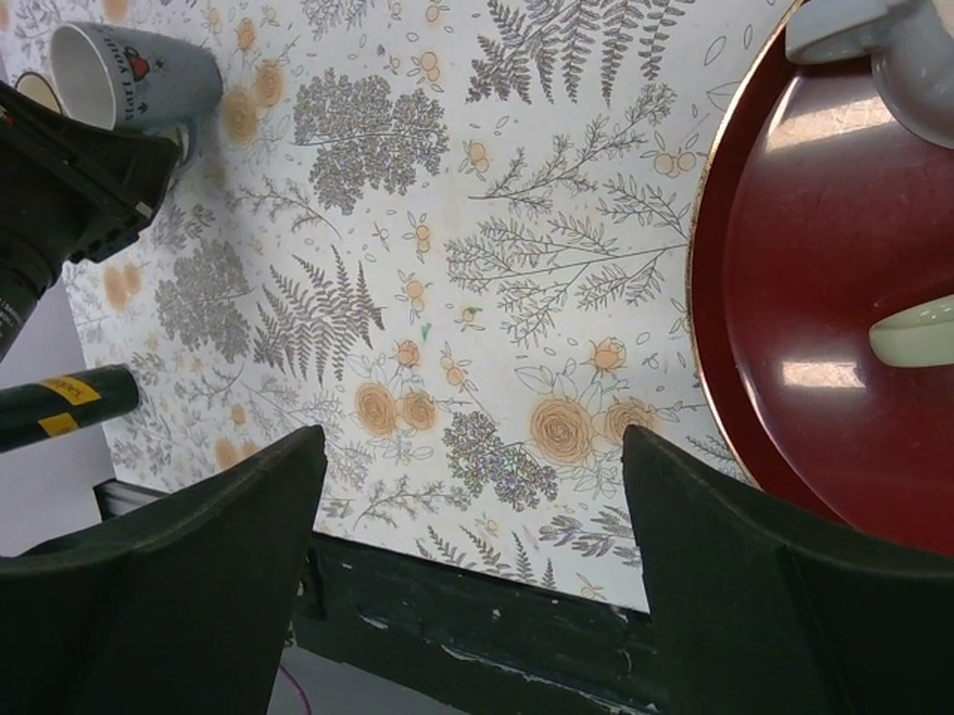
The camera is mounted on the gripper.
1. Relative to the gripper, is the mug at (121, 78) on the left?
yes
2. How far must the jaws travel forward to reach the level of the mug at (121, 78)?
11.5 in
